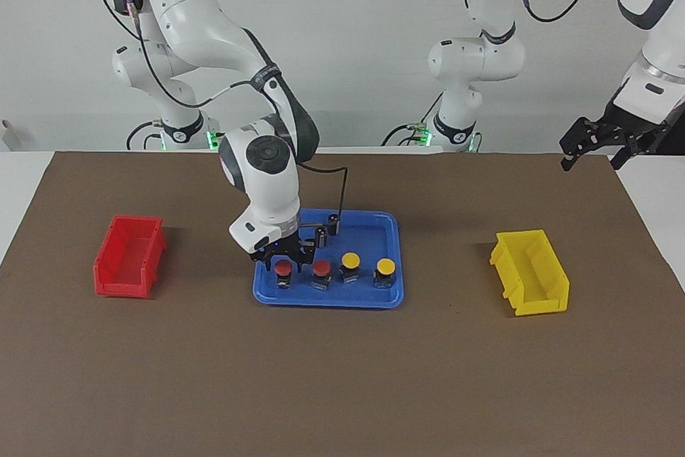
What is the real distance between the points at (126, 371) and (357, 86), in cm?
139.6
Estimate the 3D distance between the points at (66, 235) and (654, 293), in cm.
140.0
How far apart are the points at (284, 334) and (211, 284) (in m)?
0.211
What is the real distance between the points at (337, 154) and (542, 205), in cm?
56.6
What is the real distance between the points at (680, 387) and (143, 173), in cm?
134.0
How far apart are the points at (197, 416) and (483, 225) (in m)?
0.797
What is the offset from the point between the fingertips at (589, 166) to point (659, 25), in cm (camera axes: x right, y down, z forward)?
-3.3, -15.0, -19.9
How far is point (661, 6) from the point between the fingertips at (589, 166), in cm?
27.3
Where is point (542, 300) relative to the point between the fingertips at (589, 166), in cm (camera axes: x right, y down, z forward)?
1.9, 26.5, 19.5
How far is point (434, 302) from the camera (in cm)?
97.8
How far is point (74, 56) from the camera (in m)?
1.635
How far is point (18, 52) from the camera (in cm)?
161.8
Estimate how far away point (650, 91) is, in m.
0.570
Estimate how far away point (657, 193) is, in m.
1.189
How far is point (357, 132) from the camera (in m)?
2.005
